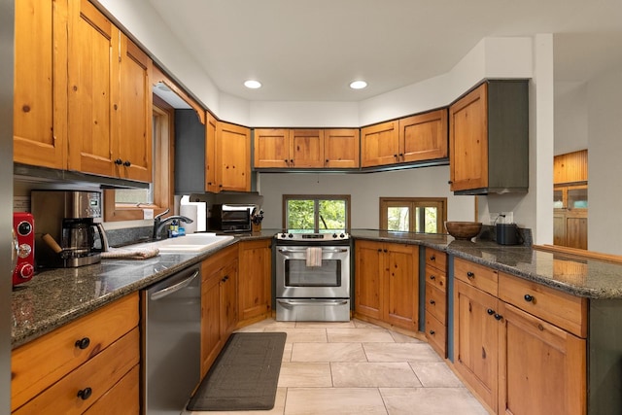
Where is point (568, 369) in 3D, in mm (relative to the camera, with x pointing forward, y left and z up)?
(1149, -957, -604)

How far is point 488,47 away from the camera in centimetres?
229

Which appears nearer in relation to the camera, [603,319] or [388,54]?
[603,319]

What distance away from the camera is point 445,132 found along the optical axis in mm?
2871

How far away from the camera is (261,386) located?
2000mm

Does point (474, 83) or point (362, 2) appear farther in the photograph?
point (474, 83)

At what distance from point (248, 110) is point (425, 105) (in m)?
1.92

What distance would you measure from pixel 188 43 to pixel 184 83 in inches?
11.4

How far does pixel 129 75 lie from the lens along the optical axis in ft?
5.60

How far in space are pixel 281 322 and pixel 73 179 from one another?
2.34 metres

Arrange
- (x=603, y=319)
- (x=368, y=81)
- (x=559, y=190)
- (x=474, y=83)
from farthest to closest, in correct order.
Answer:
(x=559, y=190)
(x=368, y=81)
(x=474, y=83)
(x=603, y=319)

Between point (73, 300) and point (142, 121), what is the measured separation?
1.22 m

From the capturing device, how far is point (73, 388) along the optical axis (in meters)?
0.88

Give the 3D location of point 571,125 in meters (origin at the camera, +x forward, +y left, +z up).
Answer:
(4.51, -3.81, 1.19)

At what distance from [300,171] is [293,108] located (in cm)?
73

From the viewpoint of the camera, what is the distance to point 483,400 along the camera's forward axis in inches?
69.7

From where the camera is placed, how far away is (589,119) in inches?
118

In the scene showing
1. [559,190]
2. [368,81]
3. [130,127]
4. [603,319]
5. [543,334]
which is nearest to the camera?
[603,319]

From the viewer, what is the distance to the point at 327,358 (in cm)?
238

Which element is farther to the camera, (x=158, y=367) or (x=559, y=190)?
(x=559, y=190)

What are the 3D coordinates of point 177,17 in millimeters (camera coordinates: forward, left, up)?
(2051, 888, 1259)

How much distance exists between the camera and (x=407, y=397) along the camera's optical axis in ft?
6.28

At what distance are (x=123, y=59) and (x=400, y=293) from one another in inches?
107
